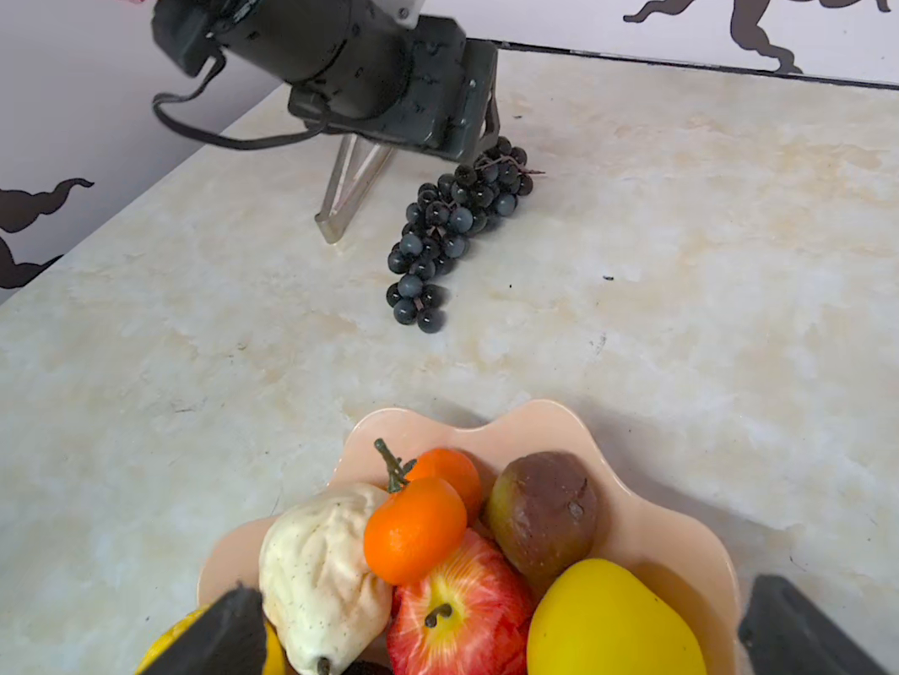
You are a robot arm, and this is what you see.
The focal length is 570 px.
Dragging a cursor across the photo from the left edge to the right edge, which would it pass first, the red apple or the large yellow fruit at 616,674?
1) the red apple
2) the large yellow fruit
1
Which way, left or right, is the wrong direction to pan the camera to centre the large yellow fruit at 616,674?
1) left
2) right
1
